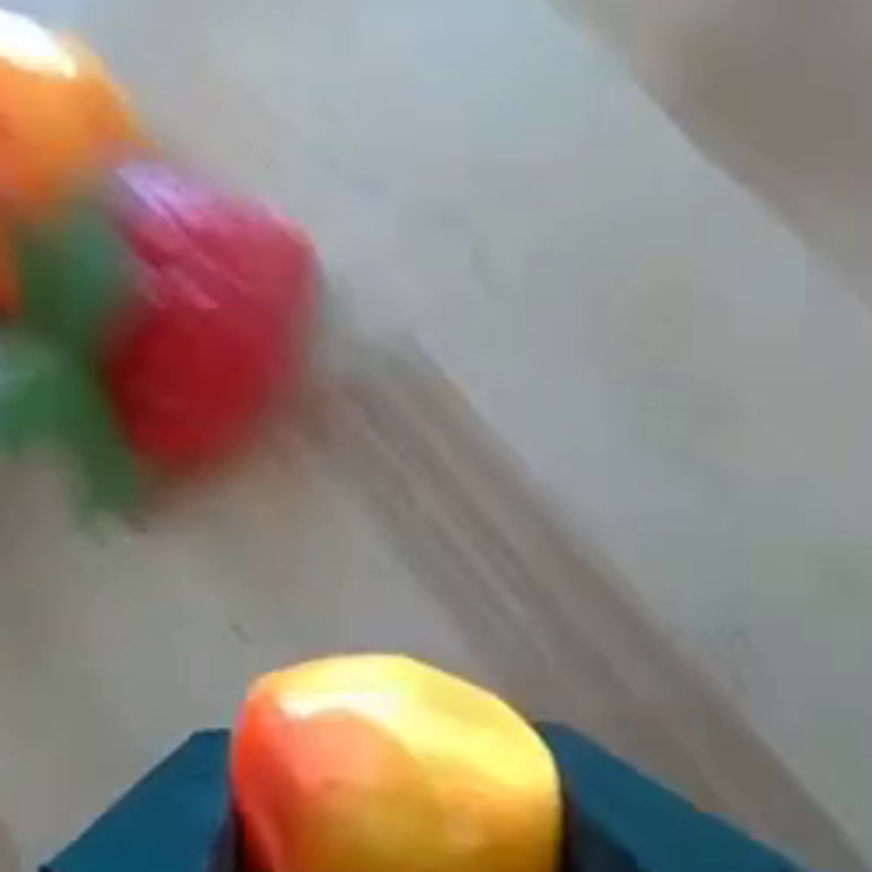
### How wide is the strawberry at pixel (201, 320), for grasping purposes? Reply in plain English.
To grasp the strawberry at pixel (201, 320), the gripper must open about 1.2 inches.

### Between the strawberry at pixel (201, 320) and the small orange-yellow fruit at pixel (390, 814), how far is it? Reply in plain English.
The distance separating the small orange-yellow fruit at pixel (390, 814) and the strawberry at pixel (201, 320) is roughly 2.4 inches.

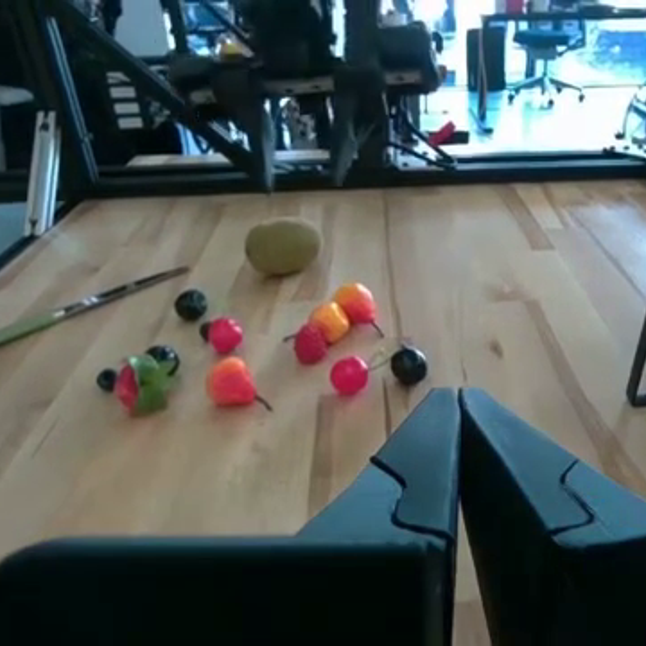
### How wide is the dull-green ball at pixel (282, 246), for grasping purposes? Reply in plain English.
To grasp the dull-green ball at pixel (282, 246), the gripper must open about 2.6 inches.

